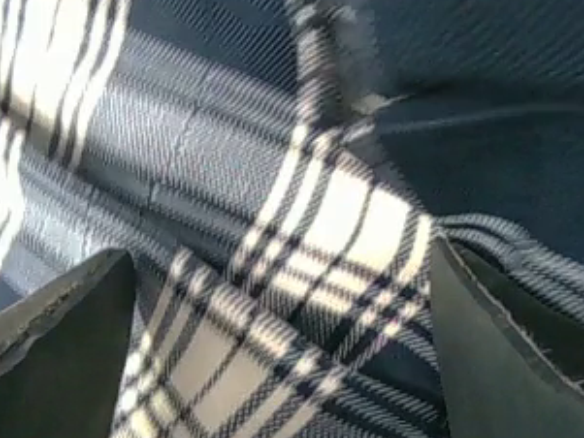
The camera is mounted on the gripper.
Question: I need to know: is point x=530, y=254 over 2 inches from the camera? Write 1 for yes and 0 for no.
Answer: 1

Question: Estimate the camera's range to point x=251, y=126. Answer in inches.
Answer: 5.9 inches

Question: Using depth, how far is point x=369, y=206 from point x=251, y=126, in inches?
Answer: 1.1 inches

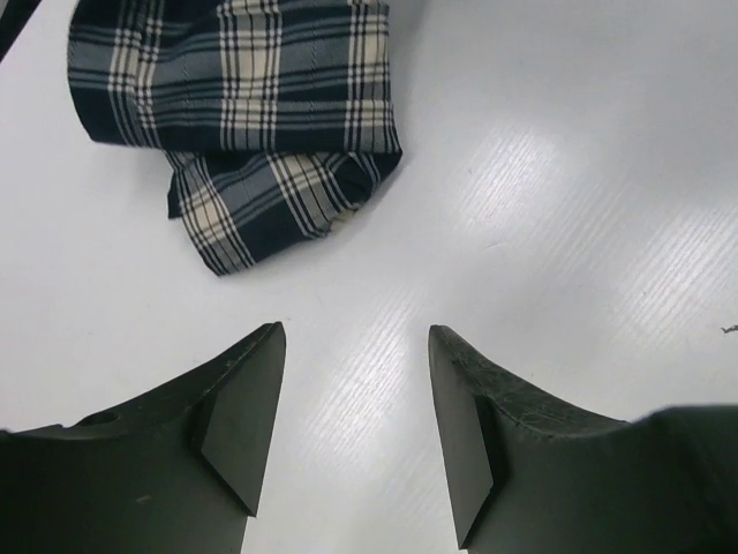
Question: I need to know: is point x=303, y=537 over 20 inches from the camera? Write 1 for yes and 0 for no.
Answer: 0

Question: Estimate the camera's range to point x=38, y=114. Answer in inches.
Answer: 16.0 inches

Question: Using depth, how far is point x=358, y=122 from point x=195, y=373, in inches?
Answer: 9.6 inches

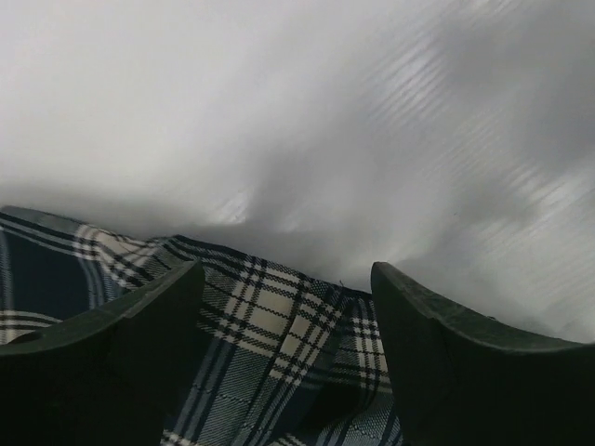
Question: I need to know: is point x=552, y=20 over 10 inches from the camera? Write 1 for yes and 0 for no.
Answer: 0

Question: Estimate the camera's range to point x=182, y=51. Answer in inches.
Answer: 6.9 inches

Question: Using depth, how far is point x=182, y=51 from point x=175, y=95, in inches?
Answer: 0.8 inches

